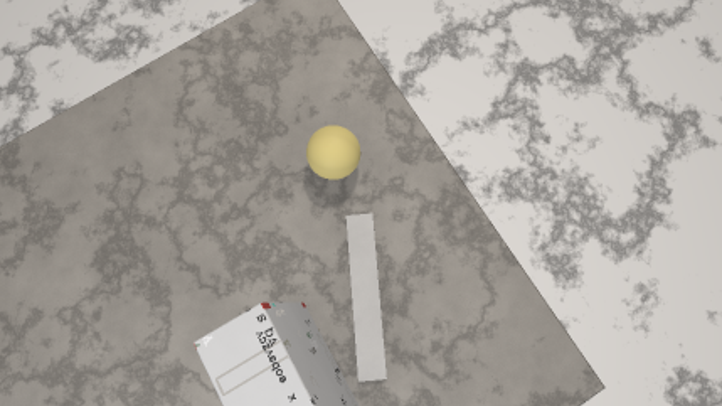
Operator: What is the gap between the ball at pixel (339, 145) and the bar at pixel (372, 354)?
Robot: Around 4.0 centimeters.
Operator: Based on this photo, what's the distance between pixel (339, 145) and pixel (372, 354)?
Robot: Around 21.2 centimeters.
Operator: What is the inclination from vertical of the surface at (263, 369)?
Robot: Around 90°.
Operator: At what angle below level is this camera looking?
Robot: Around 79°.
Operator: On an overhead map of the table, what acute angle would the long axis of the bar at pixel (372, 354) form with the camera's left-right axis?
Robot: Around 85°.
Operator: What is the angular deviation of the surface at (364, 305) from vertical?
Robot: Around 90°.
